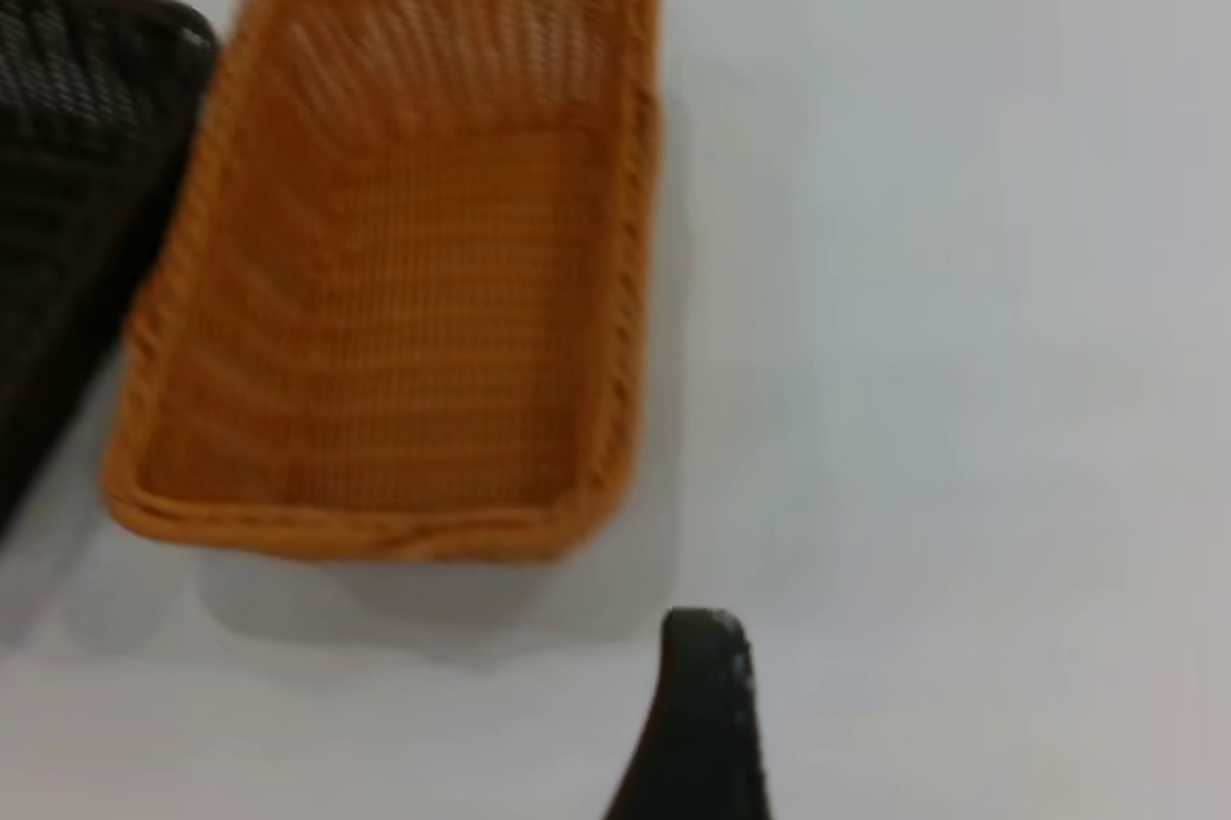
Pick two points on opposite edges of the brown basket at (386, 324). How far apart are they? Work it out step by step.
Real span: about 20.0 cm
Edges: (175, 221), (644, 264)
Span in pixels = sqrt((644 - 175)^2 + (264 - 221)^2) = 471 px
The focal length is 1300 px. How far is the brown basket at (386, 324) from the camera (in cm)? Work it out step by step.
Depth = focal length * real span / span in pixels = 1300 * 20.0 / 471 = 55.2 cm
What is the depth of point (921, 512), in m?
0.500
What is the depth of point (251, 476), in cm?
54.3
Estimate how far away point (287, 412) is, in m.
0.573
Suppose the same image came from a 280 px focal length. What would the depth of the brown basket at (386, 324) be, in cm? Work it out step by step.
Depth = focal length * real span / span in pixels = 280 * 20.0 / 471 = 11.9 cm
